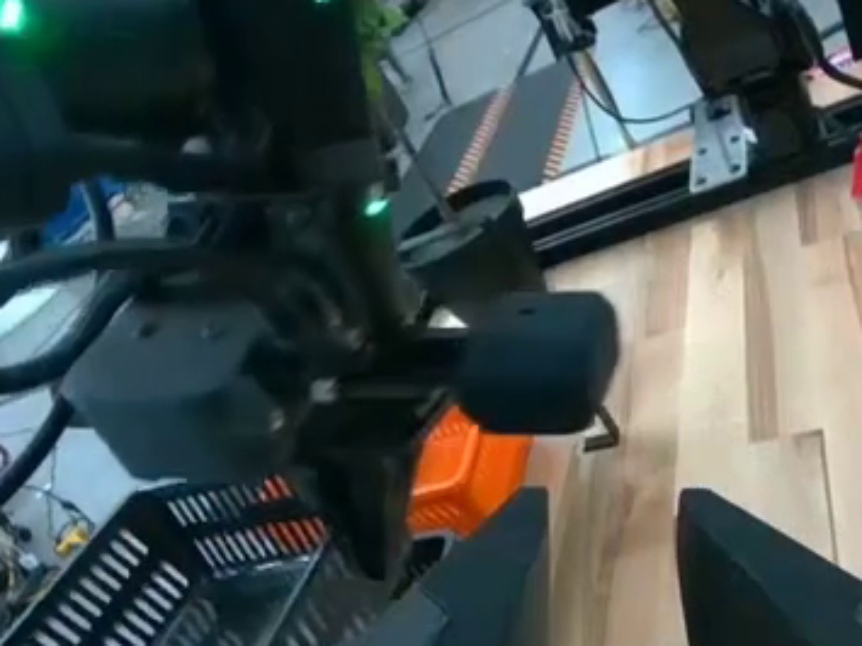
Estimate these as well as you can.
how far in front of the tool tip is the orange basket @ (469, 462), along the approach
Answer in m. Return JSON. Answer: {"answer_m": 0.264}
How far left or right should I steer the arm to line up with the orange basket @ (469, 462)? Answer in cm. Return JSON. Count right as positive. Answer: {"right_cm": -4.8}
